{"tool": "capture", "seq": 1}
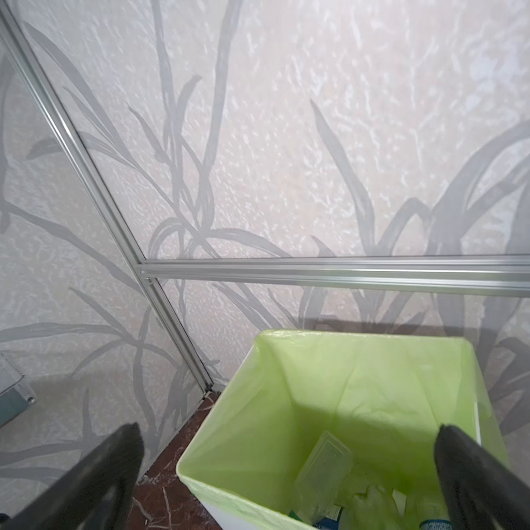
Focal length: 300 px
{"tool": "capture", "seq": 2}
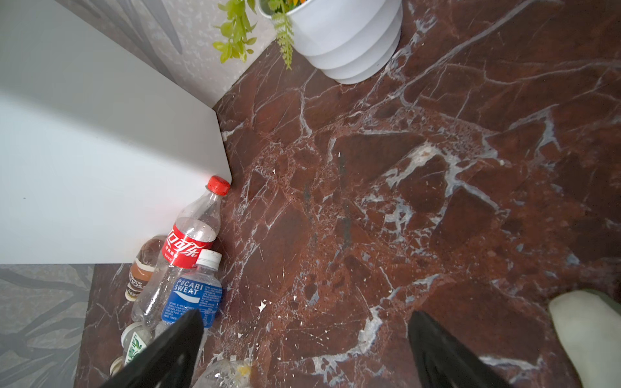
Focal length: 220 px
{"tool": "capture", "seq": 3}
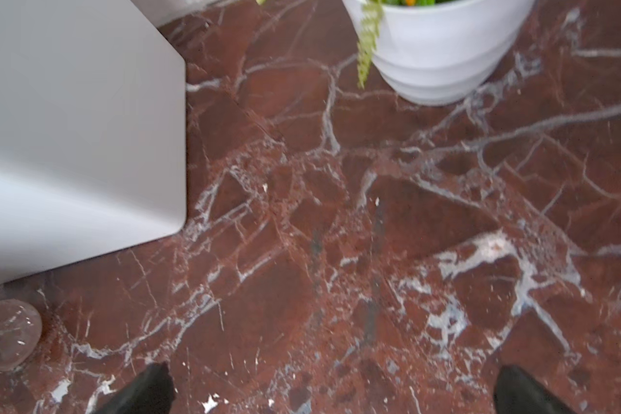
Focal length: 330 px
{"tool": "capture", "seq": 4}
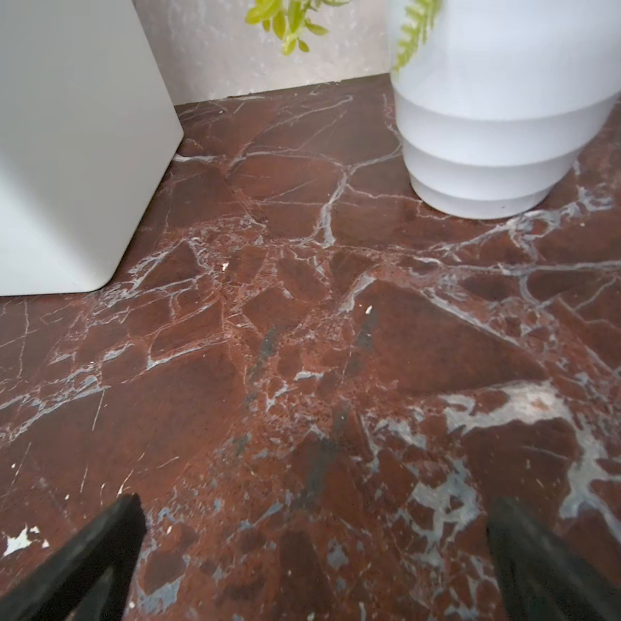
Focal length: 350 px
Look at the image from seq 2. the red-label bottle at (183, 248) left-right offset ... left by 6.5 inches
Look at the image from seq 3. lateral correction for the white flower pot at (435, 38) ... right
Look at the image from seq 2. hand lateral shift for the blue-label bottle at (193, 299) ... left by 5.2 inches
